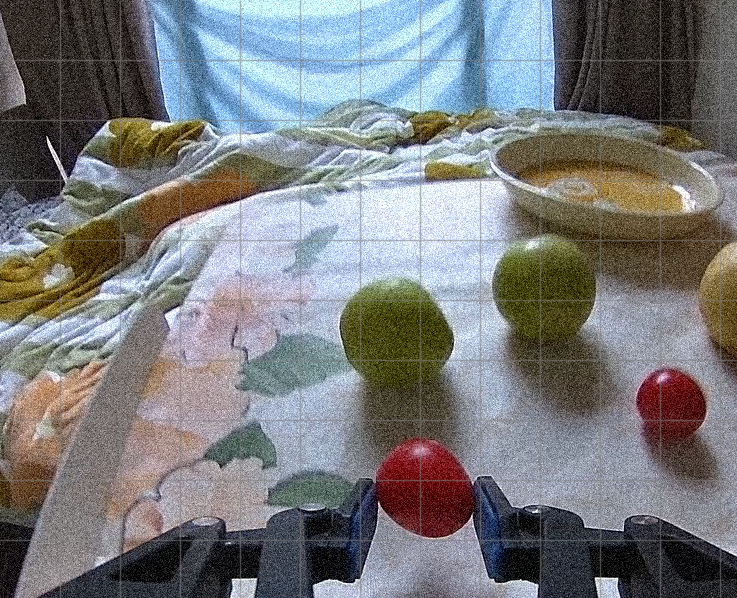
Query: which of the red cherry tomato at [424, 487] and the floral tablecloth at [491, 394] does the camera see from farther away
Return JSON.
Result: {"answer": "floral tablecloth"}
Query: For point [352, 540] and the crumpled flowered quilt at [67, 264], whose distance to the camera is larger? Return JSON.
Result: {"answer": "crumpled flowered quilt at [67, 264]"}
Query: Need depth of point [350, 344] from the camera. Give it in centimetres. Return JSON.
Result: {"answer_cm": 21.0}
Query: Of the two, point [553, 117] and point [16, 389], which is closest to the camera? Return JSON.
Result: {"answer": "point [16, 389]"}
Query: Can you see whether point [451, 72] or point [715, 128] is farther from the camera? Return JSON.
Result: {"answer": "point [451, 72]"}
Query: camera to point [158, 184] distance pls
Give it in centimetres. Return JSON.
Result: {"answer_cm": 95.0}
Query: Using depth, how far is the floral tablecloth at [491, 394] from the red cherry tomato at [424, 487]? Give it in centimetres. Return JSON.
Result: {"answer_cm": 9.2}
